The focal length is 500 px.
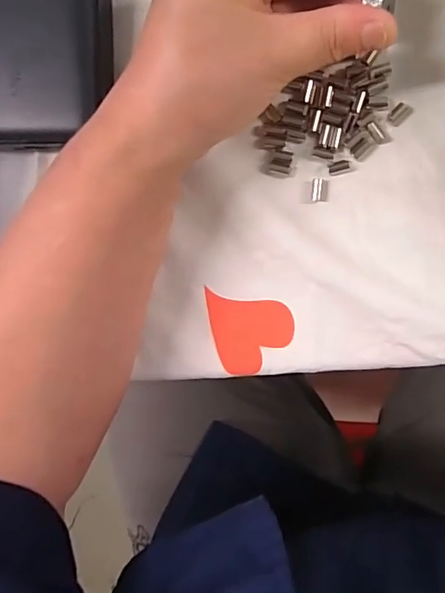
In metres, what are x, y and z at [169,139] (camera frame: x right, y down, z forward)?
(-0.019, -0.061, 0.190)

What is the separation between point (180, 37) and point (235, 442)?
0.33 metres

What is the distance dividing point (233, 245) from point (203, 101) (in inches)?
3.19

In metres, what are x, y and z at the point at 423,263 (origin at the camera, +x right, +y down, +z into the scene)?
(0.099, -0.017, 0.235)

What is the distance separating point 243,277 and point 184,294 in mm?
32

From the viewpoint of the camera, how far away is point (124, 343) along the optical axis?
0.24 m

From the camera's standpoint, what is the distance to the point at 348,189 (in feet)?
0.78

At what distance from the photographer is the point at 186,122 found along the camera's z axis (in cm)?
18.7

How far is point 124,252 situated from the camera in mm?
210

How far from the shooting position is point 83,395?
22.6cm

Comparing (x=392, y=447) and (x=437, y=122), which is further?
(x=392, y=447)

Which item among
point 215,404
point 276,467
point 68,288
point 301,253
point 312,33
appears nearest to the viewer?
point 312,33

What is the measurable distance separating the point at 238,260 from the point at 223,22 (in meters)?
0.11

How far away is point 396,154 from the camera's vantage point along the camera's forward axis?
23.3cm

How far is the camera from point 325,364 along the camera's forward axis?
0.836 ft

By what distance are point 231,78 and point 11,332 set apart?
131 mm

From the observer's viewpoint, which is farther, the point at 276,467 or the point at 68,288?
the point at 276,467

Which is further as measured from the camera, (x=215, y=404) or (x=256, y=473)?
(x=215, y=404)

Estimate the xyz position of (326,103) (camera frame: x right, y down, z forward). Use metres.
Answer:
(0.051, -0.094, 0.230)

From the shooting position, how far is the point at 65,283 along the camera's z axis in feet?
0.67

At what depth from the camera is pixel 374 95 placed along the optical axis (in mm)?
227

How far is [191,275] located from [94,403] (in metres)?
0.07

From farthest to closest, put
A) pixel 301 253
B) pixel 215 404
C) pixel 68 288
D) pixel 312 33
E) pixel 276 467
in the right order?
pixel 215 404
pixel 276 467
pixel 301 253
pixel 68 288
pixel 312 33
